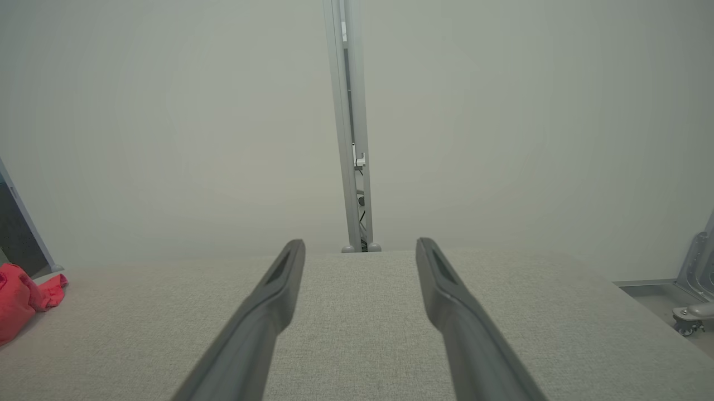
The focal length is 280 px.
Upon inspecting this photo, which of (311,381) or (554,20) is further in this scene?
(554,20)

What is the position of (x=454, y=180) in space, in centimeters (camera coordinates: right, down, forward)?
(25.6, -11.1, 71.5)

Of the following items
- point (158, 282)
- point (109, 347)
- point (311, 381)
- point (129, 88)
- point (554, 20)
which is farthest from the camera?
point (129, 88)

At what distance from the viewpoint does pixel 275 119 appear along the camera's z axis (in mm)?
679

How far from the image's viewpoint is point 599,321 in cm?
29.9

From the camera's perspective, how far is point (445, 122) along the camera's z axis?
0.663 meters

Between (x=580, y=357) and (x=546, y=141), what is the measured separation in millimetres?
577

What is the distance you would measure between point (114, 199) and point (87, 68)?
0.338 m

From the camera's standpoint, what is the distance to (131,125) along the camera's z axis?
0.691m

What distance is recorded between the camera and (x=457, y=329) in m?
0.072

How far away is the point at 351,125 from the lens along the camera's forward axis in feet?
2.268

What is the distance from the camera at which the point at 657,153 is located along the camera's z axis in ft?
2.130

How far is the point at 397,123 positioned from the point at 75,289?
715 millimetres

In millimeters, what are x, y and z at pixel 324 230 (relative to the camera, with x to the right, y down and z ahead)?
(-92, 20, 788)

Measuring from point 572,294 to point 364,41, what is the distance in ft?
2.039

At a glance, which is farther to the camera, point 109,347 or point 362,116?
point 362,116

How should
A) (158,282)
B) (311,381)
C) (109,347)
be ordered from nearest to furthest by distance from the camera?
(311,381) < (109,347) < (158,282)

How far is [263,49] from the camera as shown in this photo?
623 millimetres

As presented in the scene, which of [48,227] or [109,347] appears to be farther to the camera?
[48,227]

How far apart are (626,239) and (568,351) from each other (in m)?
0.728

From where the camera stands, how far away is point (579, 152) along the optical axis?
0.664 meters

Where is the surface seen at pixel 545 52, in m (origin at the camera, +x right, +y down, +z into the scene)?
(0.419, -0.380, 0.590)

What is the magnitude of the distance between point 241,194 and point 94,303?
414 mm
